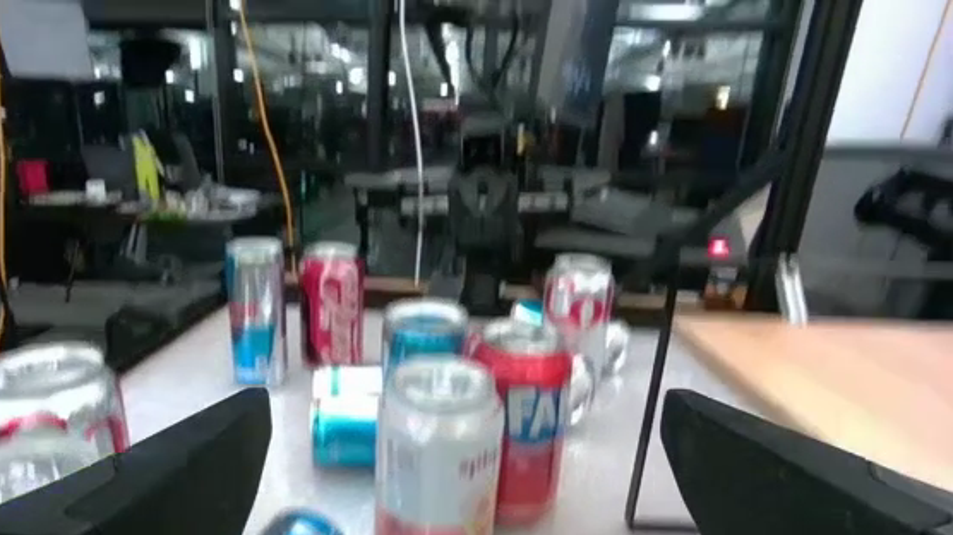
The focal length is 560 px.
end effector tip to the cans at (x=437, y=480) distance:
157mm
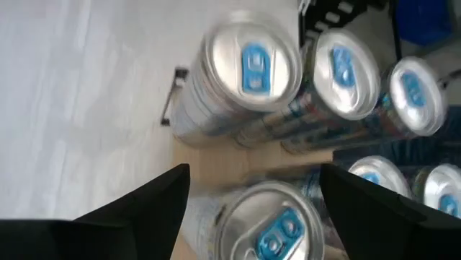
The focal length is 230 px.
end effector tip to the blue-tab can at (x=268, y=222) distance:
22mm
